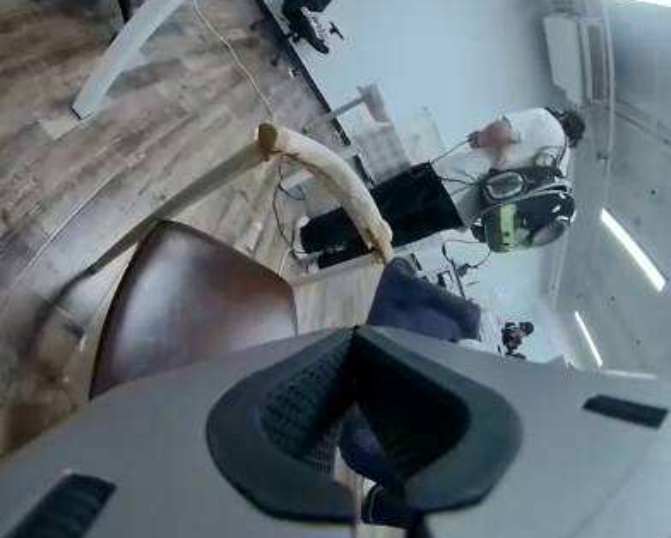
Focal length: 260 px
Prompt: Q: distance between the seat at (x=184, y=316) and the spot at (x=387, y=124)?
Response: About 116.0 centimeters, straight-line.

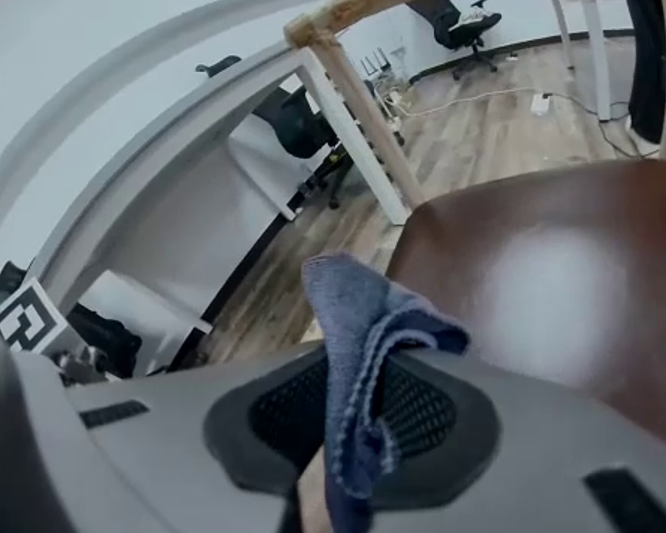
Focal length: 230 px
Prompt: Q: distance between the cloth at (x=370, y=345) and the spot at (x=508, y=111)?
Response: About 150.5 centimeters, straight-line.

